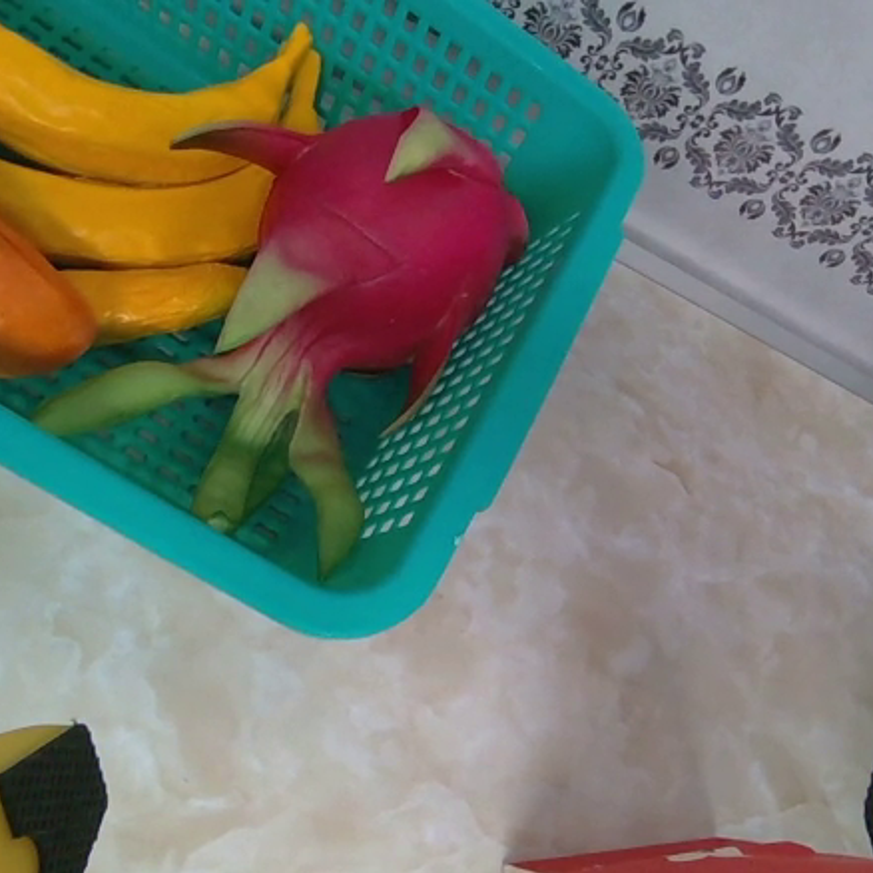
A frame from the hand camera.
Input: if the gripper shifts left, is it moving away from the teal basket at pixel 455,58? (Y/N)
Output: N.
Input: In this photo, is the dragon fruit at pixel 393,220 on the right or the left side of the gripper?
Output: Left.
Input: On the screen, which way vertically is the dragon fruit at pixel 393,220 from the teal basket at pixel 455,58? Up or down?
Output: Down.
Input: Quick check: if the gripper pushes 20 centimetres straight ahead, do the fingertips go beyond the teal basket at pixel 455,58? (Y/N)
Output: N.
